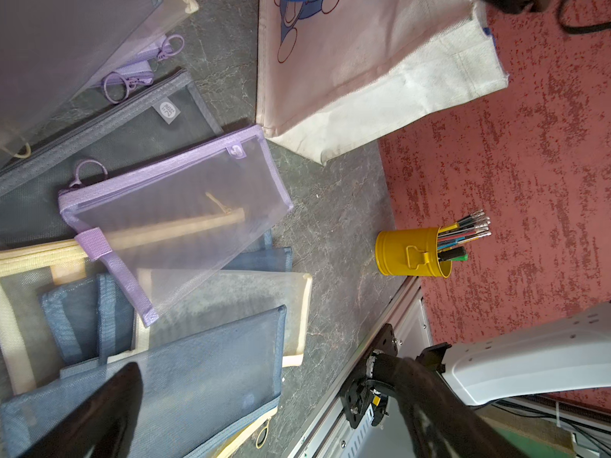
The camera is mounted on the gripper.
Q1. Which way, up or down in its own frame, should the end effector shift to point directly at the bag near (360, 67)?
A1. up

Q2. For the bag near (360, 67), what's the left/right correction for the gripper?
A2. right 8.8 cm

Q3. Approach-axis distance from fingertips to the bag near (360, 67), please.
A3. 22.6 cm

